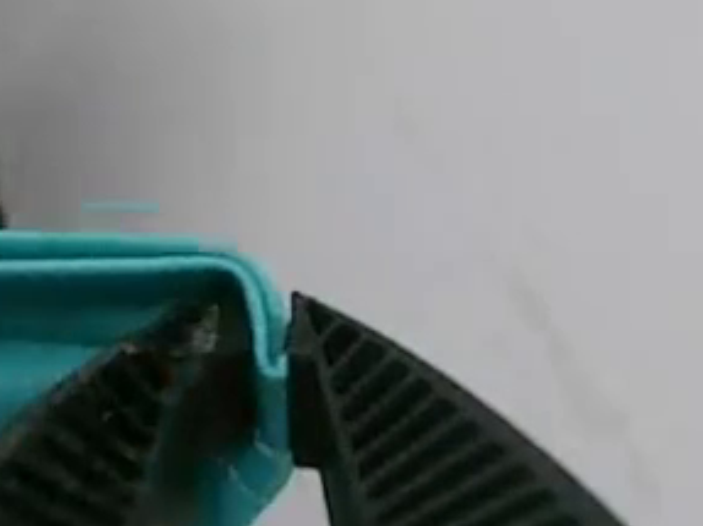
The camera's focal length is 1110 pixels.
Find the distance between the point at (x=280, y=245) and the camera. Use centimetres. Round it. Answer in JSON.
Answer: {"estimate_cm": 91}
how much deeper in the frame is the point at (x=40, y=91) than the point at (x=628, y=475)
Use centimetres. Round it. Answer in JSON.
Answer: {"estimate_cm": 62}
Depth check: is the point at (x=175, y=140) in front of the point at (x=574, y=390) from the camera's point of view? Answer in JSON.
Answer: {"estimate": false}
